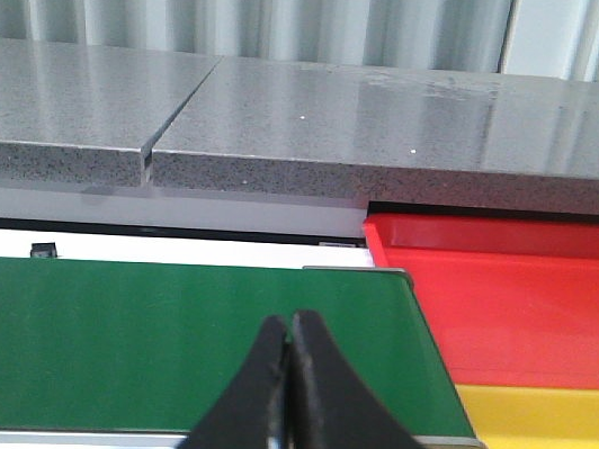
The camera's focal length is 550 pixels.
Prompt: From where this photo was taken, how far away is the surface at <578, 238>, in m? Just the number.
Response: 0.572

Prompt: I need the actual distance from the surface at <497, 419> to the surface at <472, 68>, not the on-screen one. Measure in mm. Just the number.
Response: 868

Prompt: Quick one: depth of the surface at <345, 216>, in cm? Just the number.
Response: 56.8

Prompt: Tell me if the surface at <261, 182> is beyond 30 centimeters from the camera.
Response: yes

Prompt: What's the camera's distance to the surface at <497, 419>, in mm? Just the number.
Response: 354

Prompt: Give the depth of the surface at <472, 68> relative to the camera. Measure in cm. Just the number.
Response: 108.1

